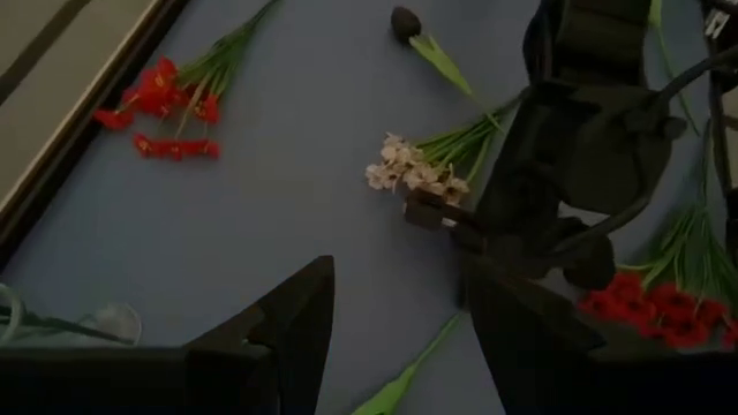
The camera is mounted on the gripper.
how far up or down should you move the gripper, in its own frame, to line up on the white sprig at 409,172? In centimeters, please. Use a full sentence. In the gripper frame, the vertical correction needed to align with the white sprig at 409,172 is 3.7 cm down.
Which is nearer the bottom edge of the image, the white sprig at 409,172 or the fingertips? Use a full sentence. The fingertips are nearer the bottom of the image than the white sprig at 409,172.
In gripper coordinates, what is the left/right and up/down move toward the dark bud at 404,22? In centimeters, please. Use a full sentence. The sideways and vertical offset from the gripper's axis to the dark bud at 404,22 is 3.0 cm right and 12.0 cm up.
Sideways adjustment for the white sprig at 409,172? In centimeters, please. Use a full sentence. Taken left-right from the claw, the white sprig at 409,172 is located 2.8 cm right.
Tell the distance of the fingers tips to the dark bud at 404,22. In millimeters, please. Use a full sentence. Right now, the dark bud at 404,22 is 447 mm from the gripper tips.
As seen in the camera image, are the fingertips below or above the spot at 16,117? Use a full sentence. The fingertips appear below the spot at 16,117 in the camera image.
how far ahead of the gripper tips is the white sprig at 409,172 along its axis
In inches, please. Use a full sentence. Measured along the approach axis, the fingertips are short of the white sprig at 409,172 by 10.8 in.
